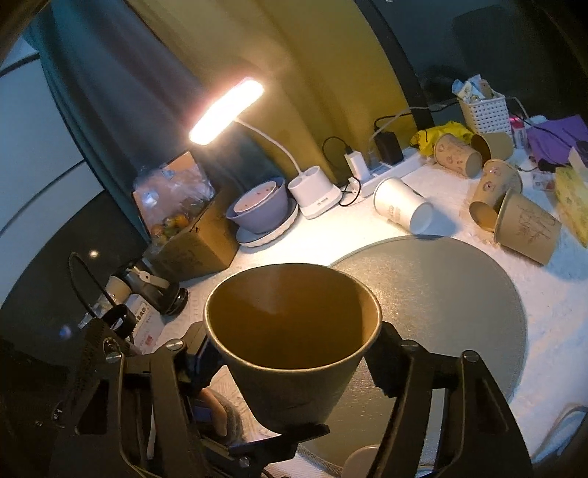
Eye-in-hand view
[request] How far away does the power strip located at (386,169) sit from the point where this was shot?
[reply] 44.1 cm.
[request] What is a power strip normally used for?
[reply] Plugging in several electrical devices
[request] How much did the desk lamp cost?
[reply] The photo doesn't show what the lamp cost, so I can't tell.
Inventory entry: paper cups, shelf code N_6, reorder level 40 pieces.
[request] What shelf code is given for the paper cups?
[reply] N_6
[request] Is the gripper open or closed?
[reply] Closed around a cup
